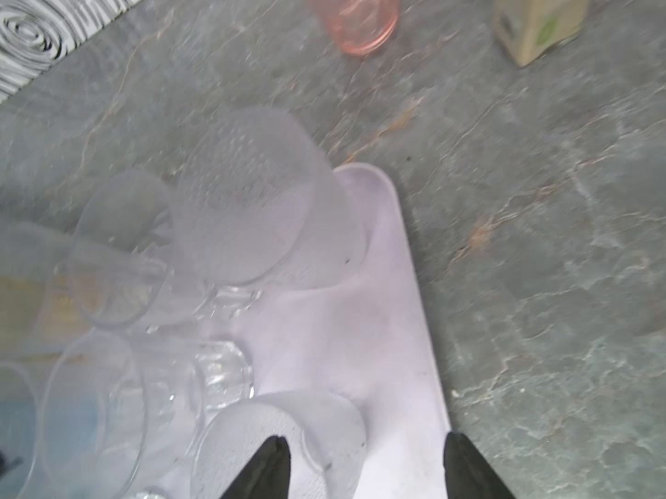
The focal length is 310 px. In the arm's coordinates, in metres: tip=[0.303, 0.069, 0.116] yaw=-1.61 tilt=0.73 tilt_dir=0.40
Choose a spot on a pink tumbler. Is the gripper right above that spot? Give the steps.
Pink tumbler: pixel (370, 19)
Going straight down, the gripper lands at: (422, 390)
Offset right in the picture: about -0.023 m
Offset up in the picture: about 0.237 m
Picture right, in the arm's axes = (cos(yaw), sin(yaw)) = (cos(-1.61), sin(-1.61)) = (-0.039, -0.999)
Picture up, in the arm's axes = (-sin(yaw), cos(yaw)) = (0.999, -0.039)
Move = offset right * picture right + offset up * picture up = -0.023 * (-0.039, -0.999) + 0.237 * (0.999, -0.039) = (0.238, 0.014) m
Target = tip + move = (0.303, 0.069) + (0.238, 0.014) = (0.541, 0.083) m
Length of the move = sqrt(0.238^2 + 0.014^2) = 0.238 m
Lined up (within 0.02 m)? 0.238 >= 0.02, so no
